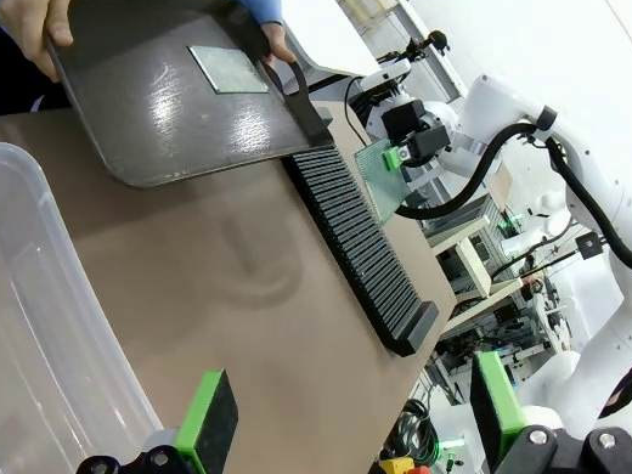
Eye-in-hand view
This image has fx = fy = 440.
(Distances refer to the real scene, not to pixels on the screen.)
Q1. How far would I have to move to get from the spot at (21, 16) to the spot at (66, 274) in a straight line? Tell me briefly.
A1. I'd say 24.3 centimeters.

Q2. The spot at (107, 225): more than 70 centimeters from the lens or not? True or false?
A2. False.

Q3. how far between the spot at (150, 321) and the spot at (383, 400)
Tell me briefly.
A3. It comes to 40.7 centimeters.

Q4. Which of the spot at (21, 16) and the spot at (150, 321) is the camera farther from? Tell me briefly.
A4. The spot at (150, 321) is more distant.

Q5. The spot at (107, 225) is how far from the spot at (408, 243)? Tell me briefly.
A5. Somewhere around 72.8 centimeters.

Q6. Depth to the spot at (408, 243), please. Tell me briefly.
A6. 101.2 centimeters from the camera.

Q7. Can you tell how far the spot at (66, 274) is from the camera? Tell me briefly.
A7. 28.2 centimeters from the camera.

